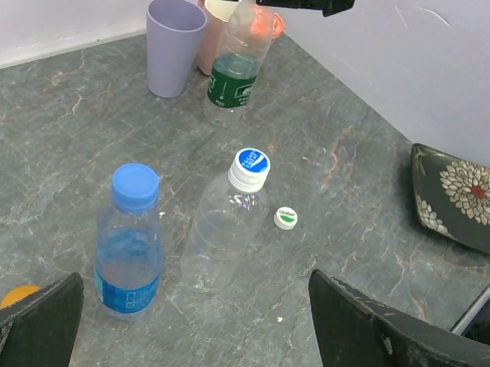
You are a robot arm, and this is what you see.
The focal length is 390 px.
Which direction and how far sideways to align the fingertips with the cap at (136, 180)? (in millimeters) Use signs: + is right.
-42
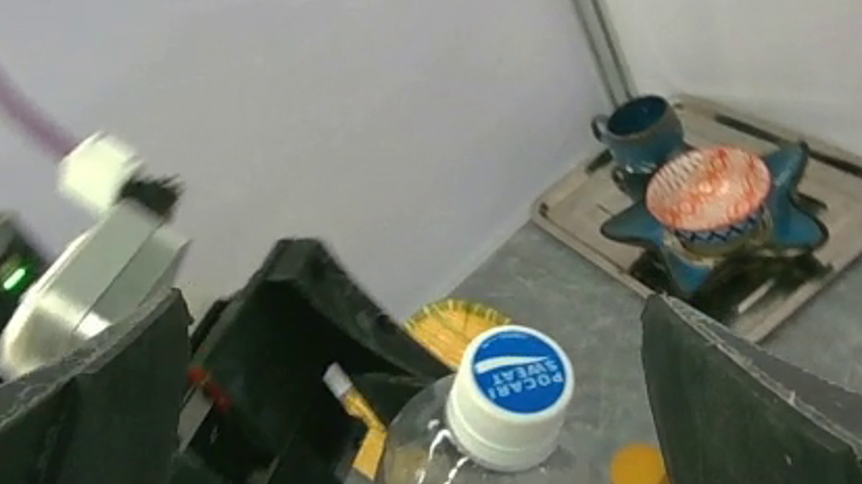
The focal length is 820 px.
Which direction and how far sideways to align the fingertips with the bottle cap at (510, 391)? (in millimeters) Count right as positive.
23
